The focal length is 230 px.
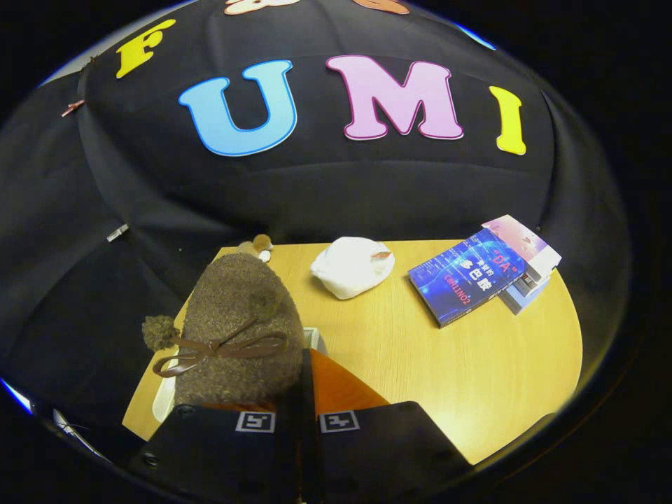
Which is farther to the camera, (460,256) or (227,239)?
(227,239)

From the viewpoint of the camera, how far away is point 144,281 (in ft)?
2.397

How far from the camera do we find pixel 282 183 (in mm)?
638

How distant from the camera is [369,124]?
0.514 meters

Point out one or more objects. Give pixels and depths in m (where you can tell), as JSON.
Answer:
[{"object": "brown fuzzy shoe", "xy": [239, 315], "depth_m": 0.119}, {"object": "blue book", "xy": [467, 277], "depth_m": 0.457}, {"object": "lighter book", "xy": [526, 263]}, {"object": "wooden table", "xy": [474, 370], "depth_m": 0.334}, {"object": "storage box", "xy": [162, 402], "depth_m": 0.288}]

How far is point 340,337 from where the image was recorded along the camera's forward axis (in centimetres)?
44.7

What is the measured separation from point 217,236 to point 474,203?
965mm

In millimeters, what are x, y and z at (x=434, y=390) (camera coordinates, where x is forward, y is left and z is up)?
(322, -197, -283)

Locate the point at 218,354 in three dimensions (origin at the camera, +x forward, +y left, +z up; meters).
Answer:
(0.096, 0.059, -0.061)

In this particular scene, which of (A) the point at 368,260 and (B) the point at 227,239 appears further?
(B) the point at 227,239

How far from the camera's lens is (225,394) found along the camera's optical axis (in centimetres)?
7.9

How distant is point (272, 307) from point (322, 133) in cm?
56.6

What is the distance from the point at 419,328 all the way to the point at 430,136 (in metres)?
0.564

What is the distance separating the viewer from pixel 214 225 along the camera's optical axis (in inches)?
30.93

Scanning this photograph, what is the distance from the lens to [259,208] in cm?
70.3

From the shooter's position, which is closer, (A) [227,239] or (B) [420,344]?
(B) [420,344]

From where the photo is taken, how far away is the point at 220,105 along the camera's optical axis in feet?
1.463

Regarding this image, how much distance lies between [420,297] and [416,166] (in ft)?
1.353
